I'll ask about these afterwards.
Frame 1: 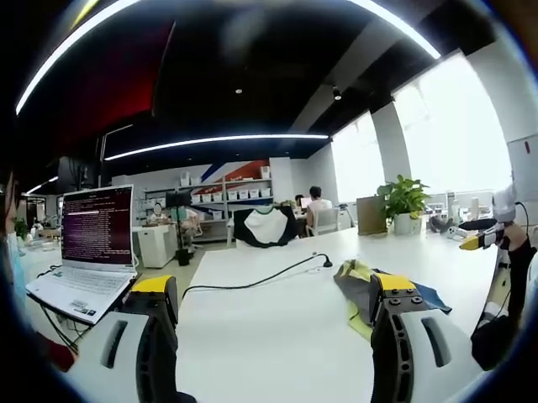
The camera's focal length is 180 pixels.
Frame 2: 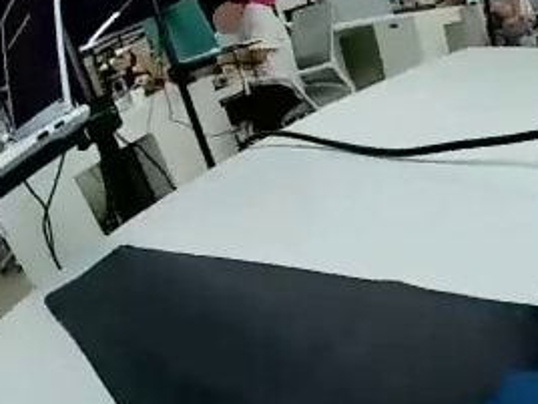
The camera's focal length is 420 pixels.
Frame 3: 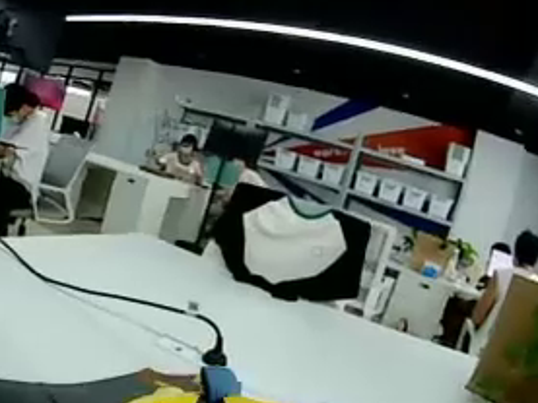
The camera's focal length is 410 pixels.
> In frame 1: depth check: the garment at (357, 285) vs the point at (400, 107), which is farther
the point at (400, 107)
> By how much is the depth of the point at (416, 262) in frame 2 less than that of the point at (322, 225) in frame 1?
264 centimeters
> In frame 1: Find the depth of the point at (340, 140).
411 centimeters
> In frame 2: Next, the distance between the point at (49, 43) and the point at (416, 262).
49 centimeters
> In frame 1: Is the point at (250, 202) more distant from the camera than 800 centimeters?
no
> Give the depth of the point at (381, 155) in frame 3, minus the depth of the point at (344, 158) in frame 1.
110 centimeters
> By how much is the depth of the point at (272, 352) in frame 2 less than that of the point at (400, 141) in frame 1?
208 centimeters
